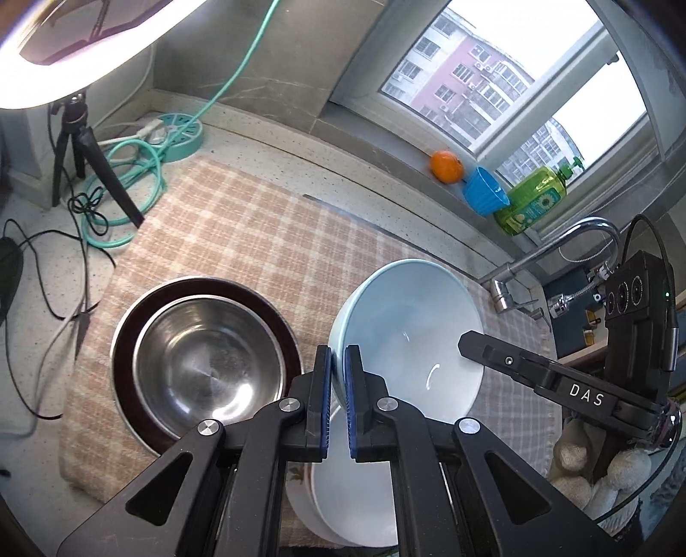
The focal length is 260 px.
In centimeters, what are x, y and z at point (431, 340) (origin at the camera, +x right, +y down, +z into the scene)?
(6.0, 3.5, 15.9)

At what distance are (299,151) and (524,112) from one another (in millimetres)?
513

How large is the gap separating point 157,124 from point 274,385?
0.381 metres

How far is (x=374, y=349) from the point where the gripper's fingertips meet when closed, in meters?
0.031

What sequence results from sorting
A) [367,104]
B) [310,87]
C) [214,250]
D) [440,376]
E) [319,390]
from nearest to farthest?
1. [319,390]
2. [440,376]
3. [214,250]
4. [310,87]
5. [367,104]

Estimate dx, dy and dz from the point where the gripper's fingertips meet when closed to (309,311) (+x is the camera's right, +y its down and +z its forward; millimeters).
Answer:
(-31, -6, 153)

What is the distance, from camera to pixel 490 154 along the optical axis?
493 millimetres

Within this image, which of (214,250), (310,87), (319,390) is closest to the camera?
(319,390)

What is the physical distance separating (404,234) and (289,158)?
0.256 m

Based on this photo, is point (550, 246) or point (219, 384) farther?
point (550, 246)

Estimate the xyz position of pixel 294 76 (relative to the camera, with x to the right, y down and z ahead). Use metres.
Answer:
(-0.069, -0.335, 0.321)

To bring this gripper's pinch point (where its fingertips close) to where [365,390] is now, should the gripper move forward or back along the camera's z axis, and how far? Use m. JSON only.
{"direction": "back", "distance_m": 0.043}

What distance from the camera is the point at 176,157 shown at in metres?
0.315

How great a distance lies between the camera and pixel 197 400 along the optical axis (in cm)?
16.8

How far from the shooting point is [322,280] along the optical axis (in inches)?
12.16

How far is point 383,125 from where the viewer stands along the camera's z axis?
48.0 cm

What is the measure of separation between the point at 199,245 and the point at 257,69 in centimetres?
31.6

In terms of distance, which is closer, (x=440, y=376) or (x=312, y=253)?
(x=440, y=376)

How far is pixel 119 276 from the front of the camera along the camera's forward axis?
0.195m

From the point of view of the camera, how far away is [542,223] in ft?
2.113

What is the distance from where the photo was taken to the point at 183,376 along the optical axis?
16.7 centimetres

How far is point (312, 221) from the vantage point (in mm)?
346

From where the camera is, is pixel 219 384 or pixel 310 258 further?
pixel 310 258

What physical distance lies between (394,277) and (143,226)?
10.20 inches

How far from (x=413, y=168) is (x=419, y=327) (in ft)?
1.296

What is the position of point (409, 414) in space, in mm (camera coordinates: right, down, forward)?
(22, 40, 73)

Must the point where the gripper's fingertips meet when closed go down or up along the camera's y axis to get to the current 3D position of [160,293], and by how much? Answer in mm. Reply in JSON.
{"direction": "up", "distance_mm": 29}
